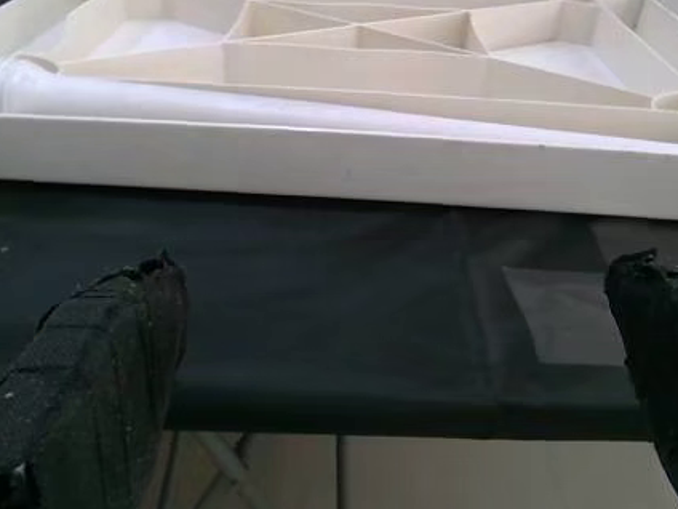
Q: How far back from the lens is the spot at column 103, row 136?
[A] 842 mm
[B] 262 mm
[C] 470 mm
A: B
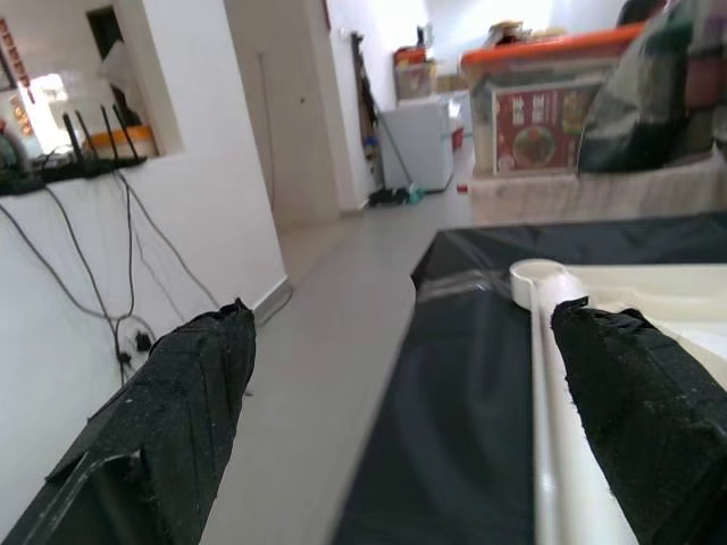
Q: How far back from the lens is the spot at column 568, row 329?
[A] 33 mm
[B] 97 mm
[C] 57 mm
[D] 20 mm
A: B
